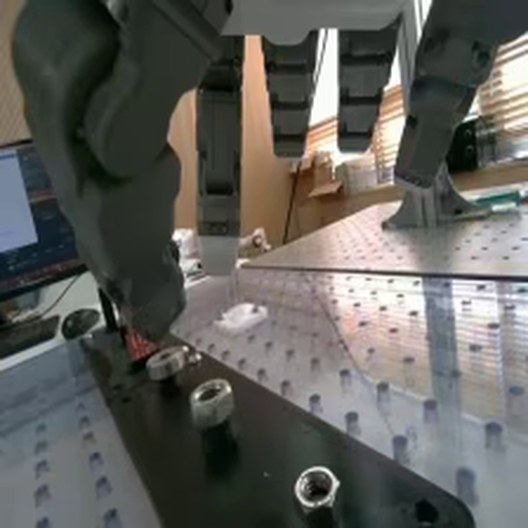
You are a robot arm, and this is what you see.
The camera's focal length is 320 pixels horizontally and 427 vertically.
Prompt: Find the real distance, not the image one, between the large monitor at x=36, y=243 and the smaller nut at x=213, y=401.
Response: 989 millimeters

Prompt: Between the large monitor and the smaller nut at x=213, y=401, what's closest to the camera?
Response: the smaller nut

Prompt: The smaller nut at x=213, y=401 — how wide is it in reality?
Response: 18 millimeters

